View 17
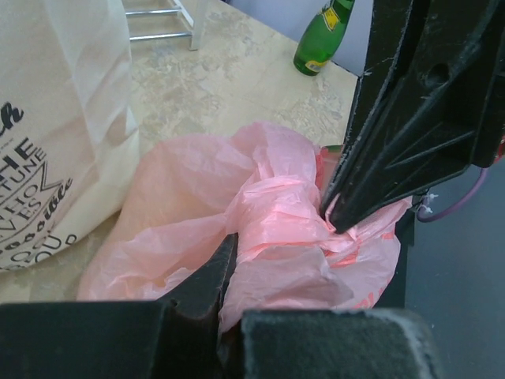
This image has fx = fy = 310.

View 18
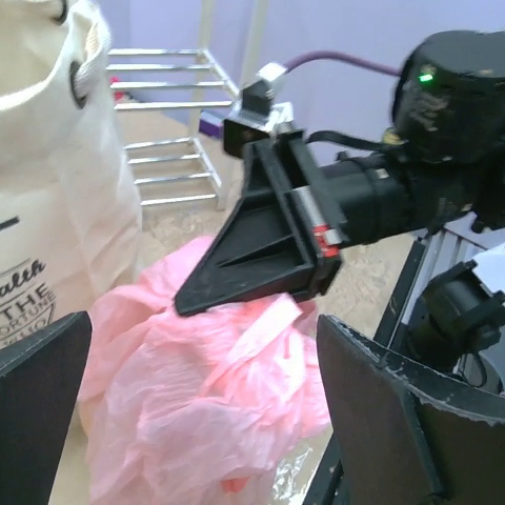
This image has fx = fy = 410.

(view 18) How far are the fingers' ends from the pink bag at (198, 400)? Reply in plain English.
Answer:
Around 3 inches to the pink bag at (198, 400).
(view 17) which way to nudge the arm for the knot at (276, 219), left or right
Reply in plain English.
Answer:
Right, no doubt.
